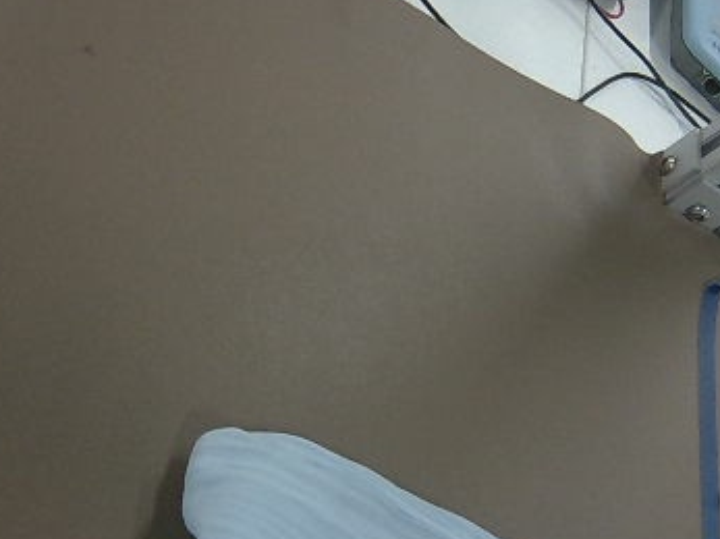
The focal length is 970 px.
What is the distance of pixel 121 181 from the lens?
0.30 m

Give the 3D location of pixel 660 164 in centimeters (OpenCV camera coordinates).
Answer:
(13.8, -4.8, 44.7)

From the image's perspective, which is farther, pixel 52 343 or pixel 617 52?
pixel 617 52

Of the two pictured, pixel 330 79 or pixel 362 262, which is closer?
pixel 362 262

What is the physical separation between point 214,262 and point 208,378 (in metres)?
0.04

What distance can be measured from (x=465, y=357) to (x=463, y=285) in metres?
0.03

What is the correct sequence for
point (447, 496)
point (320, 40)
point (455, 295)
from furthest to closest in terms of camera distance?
point (320, 40)
point (455, 295)
point (447, 496)

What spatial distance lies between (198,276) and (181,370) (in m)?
0.03

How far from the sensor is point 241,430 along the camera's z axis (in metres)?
0.28

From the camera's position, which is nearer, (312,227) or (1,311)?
(1,311)

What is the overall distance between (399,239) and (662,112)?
0.42m

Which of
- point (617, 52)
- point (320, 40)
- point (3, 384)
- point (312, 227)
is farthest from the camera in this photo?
point (617, 52)

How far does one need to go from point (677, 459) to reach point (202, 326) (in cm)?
19.6

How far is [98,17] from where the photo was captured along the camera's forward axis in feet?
1.05

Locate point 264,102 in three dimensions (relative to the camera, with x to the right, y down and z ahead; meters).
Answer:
(-0.034, -0.060, 0.344)

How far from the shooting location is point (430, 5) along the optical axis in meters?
0.61

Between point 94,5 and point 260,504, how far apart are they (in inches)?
6.87

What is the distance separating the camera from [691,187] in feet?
1.41

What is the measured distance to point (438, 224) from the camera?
362 mm

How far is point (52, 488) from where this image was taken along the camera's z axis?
0.792 feet

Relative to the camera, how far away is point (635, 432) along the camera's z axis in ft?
1.20

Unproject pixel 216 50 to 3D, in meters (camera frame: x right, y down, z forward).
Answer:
(-0.051, -0.078, 0.343)

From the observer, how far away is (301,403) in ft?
0.96
